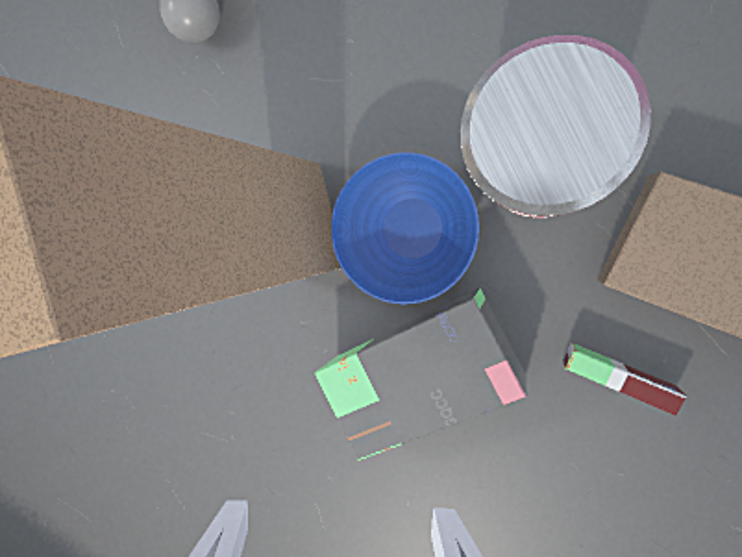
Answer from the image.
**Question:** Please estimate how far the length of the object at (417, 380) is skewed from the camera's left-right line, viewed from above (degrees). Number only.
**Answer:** 29

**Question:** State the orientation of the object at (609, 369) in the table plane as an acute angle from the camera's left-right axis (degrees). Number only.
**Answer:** 20

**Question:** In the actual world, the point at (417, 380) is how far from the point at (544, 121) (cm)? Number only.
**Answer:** 16

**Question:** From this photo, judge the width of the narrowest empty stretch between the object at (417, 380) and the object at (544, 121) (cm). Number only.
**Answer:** 5

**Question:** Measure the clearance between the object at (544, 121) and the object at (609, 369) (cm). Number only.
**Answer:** 8

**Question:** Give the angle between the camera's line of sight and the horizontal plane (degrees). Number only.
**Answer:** 72

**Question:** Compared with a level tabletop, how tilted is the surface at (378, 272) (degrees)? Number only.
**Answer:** 50

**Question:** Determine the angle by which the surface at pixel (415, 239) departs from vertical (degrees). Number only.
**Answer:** 90

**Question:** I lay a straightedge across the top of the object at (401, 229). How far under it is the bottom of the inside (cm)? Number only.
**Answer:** 3

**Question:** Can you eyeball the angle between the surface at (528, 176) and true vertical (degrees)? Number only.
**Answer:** 90

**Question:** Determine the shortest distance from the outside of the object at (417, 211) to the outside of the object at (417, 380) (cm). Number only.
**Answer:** 1

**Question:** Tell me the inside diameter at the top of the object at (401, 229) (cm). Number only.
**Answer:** 9

